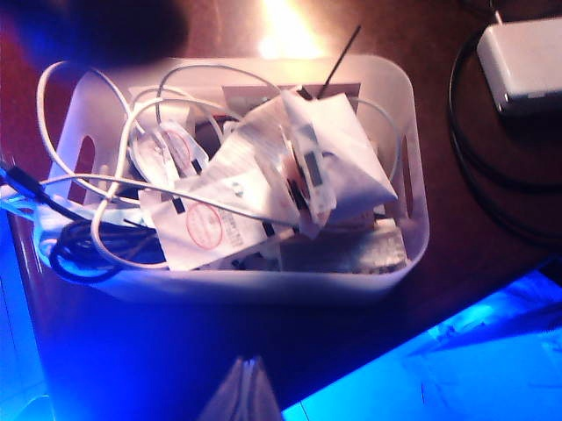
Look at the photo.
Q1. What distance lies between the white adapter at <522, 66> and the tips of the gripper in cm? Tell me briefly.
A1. From the fingertips, the distance to the white adapter at <522, 66> comes to 34.4 cm.

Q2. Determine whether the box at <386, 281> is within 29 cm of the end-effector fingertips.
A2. Yes.

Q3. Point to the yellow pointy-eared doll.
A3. I can't tell, because I don't see any yellow pointy-eared doll.

